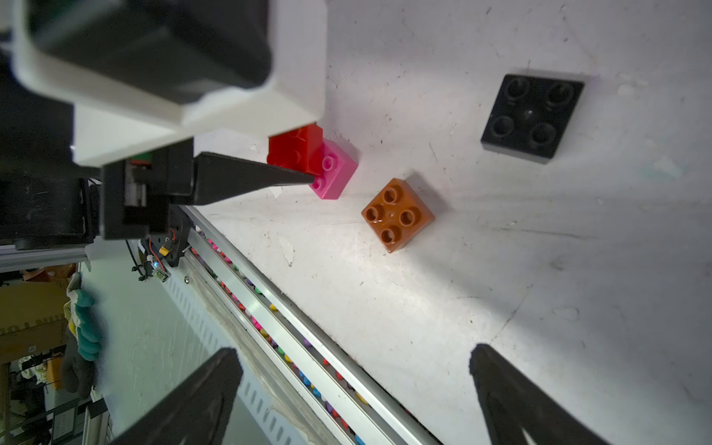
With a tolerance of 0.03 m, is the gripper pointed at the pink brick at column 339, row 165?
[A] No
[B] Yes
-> A
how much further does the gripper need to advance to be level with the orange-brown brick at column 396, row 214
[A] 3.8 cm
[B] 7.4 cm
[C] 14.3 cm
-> B
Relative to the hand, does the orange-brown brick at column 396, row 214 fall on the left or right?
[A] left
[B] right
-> B
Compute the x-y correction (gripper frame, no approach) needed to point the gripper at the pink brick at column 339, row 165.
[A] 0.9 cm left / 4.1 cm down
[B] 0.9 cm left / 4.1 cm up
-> B
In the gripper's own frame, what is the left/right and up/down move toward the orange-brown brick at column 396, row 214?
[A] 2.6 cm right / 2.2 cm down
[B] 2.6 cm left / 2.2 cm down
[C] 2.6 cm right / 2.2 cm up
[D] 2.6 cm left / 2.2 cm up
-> C
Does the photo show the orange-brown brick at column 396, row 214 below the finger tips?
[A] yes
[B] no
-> B
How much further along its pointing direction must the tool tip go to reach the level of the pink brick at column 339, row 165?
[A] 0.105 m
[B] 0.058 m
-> A
